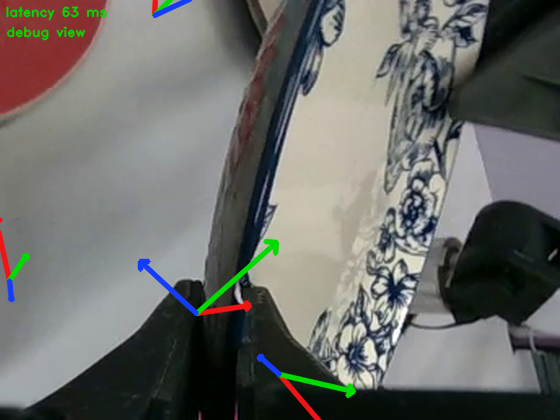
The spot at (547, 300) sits 0.46 m from the camera.
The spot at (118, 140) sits 0.38 m from the camera.
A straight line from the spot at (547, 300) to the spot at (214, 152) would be 0.26 m long.
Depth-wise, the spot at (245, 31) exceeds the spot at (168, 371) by 0.39 m.
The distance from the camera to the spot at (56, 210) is 0.34 m.
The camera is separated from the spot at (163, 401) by 0.08 m.
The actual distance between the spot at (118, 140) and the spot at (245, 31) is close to 0.15 m.
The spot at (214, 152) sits 0.44 m from the camera.
